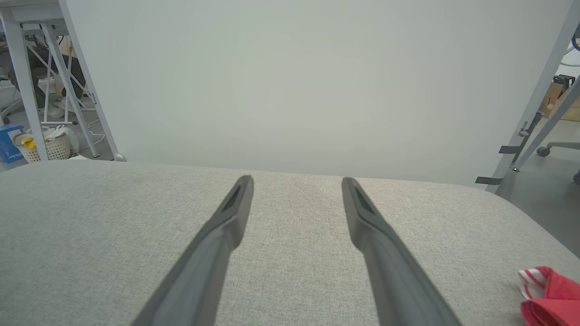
<question>Give the depth of the spot at pixel (329, 42) relative to the camera. Use a full sentence.</question>
<answer>The scene depth at the spot at pixel (329, 42) is 46.0 centimeters.</answer>
<question>How far back from the lens is the spot at pixel (308, 18)? Use a full sentence.</question>
<answer>The photo places the spot at pixel (308, 18) at a depth of 44.7 centimeters.</answer>
<question>If I'm looking through this camera, how far away is the spot at pixel (276, 25)? Use a full sentence.</question>
<answer>From where the picture was taken, the spot at pixel (276, 25) is about 46.0 centimeters away.</answer>
<question>Which of these two is further from the camera: the spot at pixel (518, 242), the spot at pixel (125, 58)? Use a full sentence.</question>
<answer>Between the spot at pixel (518, 242) and the spot at pixel (125, 58), the one lying at greater depth is the spot at pixel (125, 58).</answer>
<question>Could you estimate how far the spot at pixel (240, 124) is from the camera? Use a full sentence.</question>
<answer>Looking through the camera, the spot at pixel (240, 124) is about 56.6 centimeters away.</answer>
<question>how far is the spot at pixel (390, 145) from the spot at pixel (240, 124) in real life
Use a full sentence.</question>
<answer>Going straight from the spot at pixel (240, 124) to the spot at pixel (390, 145) covers 37.3 centimeters.</answer>
<question>Give me the depth of the spot at pixel (390, 145). Use a full sentence.</question>
<answer>From where the picture was taken, the spot at pixel (390, 145) is about 54.3 centimeters away.</answer>
